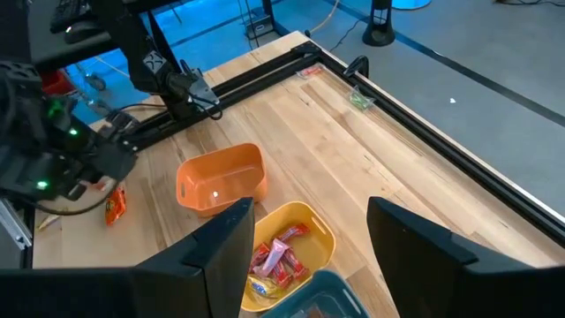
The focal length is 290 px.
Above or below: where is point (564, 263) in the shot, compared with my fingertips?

Below

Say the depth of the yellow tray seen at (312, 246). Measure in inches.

17.4 inches

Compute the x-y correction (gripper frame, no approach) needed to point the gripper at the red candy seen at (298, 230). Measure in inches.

Right: 0.3 inches, then down: 8.2 inches

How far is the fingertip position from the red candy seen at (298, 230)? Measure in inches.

14.1 inches

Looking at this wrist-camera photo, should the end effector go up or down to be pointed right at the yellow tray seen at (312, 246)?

Down

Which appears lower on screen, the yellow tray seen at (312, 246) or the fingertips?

The yellow tray seen at (312, 246)

